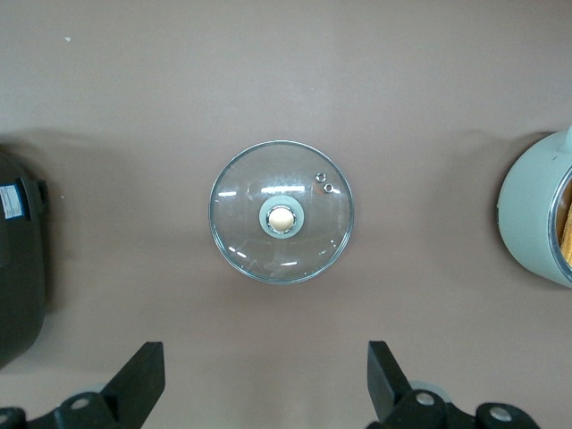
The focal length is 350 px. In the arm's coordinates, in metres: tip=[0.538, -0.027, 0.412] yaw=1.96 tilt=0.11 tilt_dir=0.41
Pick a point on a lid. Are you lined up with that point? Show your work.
Lid: pixel (281, 209)
Going straight down, the gripper lands at: (281, 212)
Offset right in the image: about -0.001 m
Offset up in the image: about 0.004 m
Image right, in the arm's axes = (cos(yaw), sin(yaw)) = (cos(1.96), sin(1.96)) = (-0.379, 0.925)
Image up, in the arm's axes = (-sin(yaw), cos(yaw)) = (-0.925, -0.379)
Move = offset right * image right + offset up * image up = -0.001 * (-0.379, 0.925) + 0.004 * (-0.925, -0.379) = (-0.003, -0.002) m
Target = tip + move = (0.538, -0.027) + (-0.003, -0.002) = (0.535, -0.029) m
Length of the move = sqrt((-0.003)^2 + (-0.002)^2) = 0.004 m
Lined up (within 0.02 m)? 0.004 < 0.02, so yes
